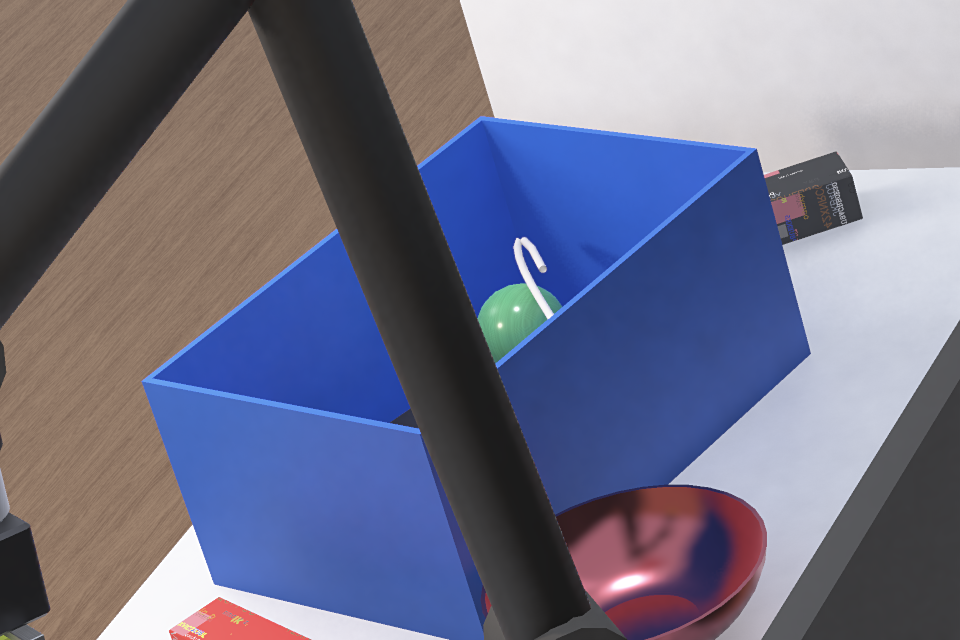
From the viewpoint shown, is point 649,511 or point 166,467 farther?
point 166,467

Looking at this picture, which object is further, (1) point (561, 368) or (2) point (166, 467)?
(2) point (166, 467)

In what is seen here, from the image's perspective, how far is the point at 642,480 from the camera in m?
2.725

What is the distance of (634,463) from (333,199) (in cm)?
53.5

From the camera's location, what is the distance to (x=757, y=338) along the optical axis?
280.4cm

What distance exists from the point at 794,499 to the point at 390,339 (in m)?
0.489

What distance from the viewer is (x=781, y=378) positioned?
283.1cm

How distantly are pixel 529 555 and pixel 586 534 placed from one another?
0.294 metres

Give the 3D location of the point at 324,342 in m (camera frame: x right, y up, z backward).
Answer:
(-0.112, -0.016, -2.842)

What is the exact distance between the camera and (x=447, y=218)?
9.596ft

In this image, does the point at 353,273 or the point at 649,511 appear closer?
the point at 649,511

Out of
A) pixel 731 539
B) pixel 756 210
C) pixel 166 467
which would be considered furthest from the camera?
pixel 166 467

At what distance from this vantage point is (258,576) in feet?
9.035

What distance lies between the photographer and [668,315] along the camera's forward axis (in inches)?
107.28

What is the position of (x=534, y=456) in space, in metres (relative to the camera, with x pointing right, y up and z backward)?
(0.036, -0.091, -2.636)

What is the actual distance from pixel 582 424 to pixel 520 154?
329 millimetres

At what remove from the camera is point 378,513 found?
2623 millimetres

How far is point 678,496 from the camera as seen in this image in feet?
8.645

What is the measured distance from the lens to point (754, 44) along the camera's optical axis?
3.148 metres

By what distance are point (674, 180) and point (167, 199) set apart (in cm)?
272.3

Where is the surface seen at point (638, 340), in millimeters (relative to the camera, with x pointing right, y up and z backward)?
(108, -14, -2704)

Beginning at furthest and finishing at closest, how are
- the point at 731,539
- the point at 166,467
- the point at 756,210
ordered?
the point at 166,467 > the point at 756,210 > the point at 731,539

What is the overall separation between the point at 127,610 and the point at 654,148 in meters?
0.499
